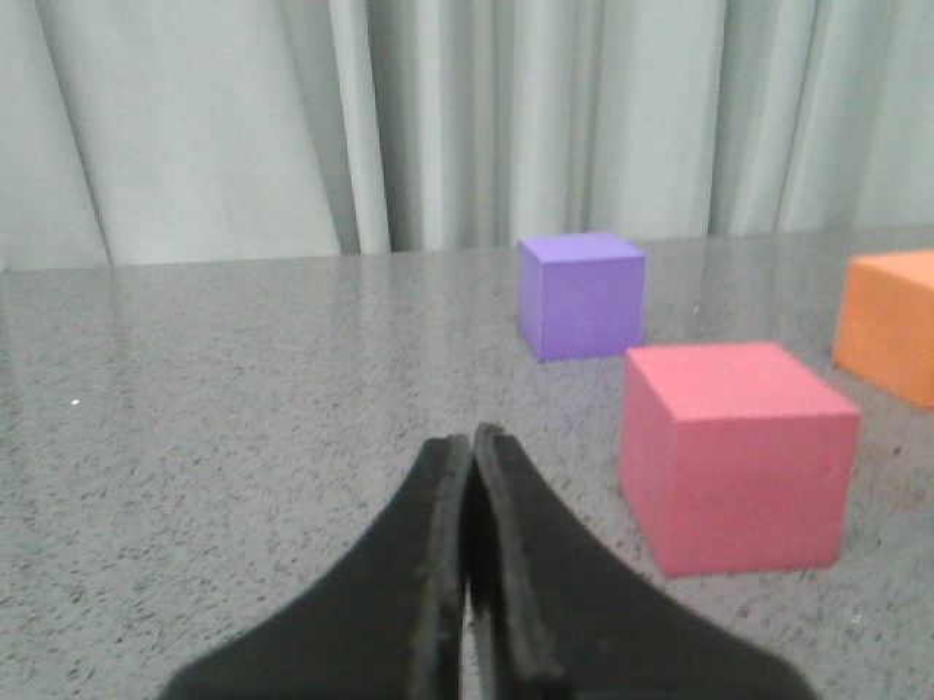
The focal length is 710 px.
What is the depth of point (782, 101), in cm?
66.0
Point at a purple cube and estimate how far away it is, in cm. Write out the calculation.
Pixel: (581, 280)
Edge pixels: (520, 296), (642, 296)
Size in pixels = 642 − 520 = 122 px
True size ≈ 7.5 cm
Depth = focal length × true size / size in pixels = 710 × 7.5 / 122 = 43.6 cm
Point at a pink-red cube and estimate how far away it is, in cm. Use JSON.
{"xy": [737, 444], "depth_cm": 22.8}
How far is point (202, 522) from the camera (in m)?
0.27
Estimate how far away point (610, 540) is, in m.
0.26
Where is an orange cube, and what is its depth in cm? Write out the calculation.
Pixel: (883, 343)
Edge pixels: (883, 254), (883, 387)
Size in pixels = 387 − 254 = 133 px
True size ≈ 6.9 cm
Depth = focal length × true size / size in pixels = 710 × 6.9 / 133 = 36.8 cm
